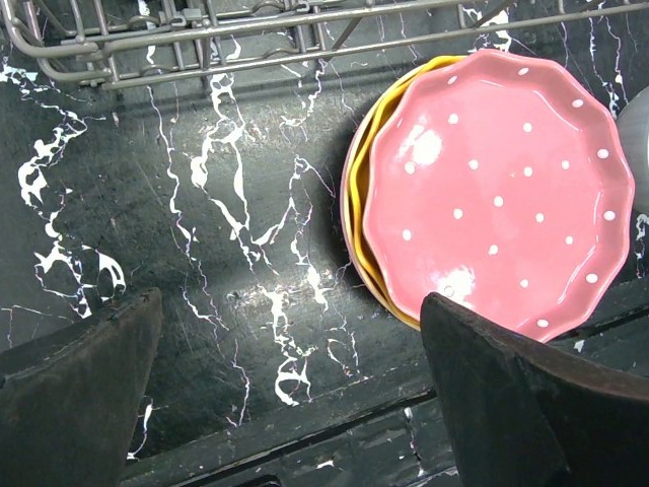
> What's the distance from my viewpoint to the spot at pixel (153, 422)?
~11.8 inches.
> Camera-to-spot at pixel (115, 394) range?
~4.2 inches.
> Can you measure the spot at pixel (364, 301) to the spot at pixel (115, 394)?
~9.6 inches.
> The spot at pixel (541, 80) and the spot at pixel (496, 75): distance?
~1.3 inches.
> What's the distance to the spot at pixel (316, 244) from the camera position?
~12.8 inches.
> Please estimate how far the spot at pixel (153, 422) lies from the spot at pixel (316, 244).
~6.8 inches.
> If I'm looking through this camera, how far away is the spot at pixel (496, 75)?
~11.7 inches.
